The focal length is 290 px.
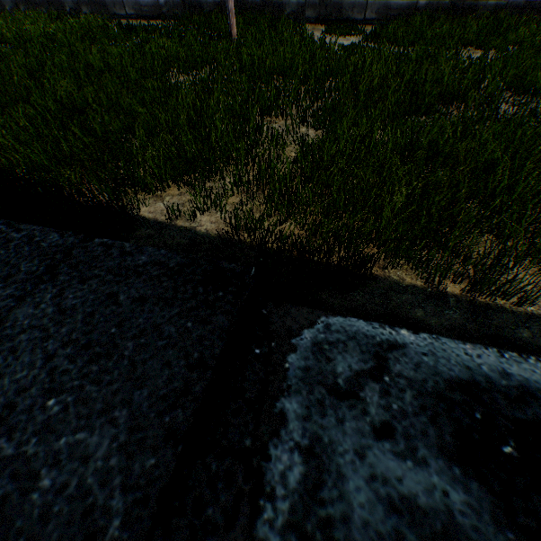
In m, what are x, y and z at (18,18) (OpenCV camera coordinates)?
(-10.80, -10.84, 12.31)

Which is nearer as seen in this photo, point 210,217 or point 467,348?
point 467,348

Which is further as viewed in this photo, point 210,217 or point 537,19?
point 537,19

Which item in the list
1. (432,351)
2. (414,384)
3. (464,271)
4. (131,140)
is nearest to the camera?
(414,384)

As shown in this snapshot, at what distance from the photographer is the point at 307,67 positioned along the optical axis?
23.7ft

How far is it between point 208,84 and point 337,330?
716cm

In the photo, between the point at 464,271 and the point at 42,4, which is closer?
the point at 464,271

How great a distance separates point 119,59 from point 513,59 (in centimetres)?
1076

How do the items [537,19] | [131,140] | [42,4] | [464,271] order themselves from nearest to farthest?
[464,271] < [131,140] < [537,19] < [42,4]

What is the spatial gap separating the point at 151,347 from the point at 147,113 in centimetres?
522

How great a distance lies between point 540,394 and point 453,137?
4.28m

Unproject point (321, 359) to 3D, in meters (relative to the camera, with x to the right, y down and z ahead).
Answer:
(0.44, 0.76, 2.46)

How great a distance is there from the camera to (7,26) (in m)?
11.5

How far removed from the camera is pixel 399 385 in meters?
2.29

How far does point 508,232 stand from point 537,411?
7.64 feet

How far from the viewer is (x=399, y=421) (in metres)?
2.07

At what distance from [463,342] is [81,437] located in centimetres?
309

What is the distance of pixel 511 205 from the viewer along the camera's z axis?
3.48m

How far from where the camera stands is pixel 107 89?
6.63 metres

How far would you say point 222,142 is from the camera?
16.0 ft

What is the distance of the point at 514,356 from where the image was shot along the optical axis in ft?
8.34

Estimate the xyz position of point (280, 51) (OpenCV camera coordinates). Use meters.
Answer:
(0.30, -6.13, 7.97)

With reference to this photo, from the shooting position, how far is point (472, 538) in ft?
5.19
